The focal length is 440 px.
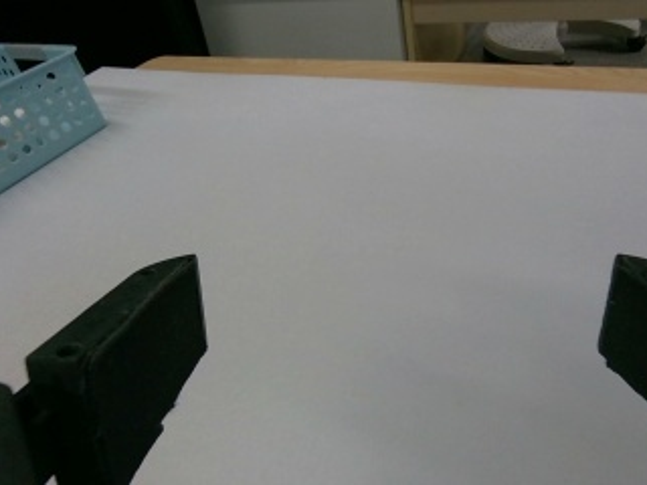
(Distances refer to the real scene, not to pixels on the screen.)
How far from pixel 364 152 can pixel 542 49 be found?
5.030ft

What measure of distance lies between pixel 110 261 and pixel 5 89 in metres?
0.227

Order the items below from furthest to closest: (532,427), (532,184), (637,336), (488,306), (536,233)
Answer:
(532,184) > (536,233) > (488,306) > (532,427) > (637,336)

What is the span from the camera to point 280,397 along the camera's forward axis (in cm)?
21.3

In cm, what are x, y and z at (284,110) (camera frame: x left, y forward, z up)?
(3.9, 44.6, 13.3)

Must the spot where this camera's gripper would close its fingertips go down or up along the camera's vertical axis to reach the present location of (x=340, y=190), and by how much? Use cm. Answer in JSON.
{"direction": "up", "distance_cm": 4.4}

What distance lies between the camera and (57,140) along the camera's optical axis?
0.474 meters

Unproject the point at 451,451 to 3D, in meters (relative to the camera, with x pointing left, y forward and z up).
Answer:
(-0.053, 0.175, -0.086)

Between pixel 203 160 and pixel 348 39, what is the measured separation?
4.292 feet

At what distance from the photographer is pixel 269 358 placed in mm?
231

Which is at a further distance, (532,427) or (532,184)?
(532,184)

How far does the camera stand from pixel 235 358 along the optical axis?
236 millimetres

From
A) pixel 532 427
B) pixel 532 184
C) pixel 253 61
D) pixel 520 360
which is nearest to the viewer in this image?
pixel 532 427

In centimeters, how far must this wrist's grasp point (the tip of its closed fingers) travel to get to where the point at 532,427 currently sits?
11.6

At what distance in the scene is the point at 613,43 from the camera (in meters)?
1.646

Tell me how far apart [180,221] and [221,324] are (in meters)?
0.117

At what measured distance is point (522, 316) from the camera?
212mm

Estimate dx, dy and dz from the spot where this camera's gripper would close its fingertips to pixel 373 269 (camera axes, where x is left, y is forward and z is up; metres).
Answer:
(-0.011, 0.148, -0.010)

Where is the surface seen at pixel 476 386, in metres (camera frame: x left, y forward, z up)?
(-0.069, 0.192, -0.065)

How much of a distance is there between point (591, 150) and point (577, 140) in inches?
0.63

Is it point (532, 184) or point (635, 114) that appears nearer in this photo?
point (532, 184)

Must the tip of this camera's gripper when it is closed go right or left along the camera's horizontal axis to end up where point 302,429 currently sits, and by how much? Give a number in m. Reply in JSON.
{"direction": "left", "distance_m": 0.028}

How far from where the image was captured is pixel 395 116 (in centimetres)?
38.8

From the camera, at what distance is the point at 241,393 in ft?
0.723

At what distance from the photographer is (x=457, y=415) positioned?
185mm

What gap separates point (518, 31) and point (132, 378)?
1977 millimetres

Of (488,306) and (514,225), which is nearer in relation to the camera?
(488,306)
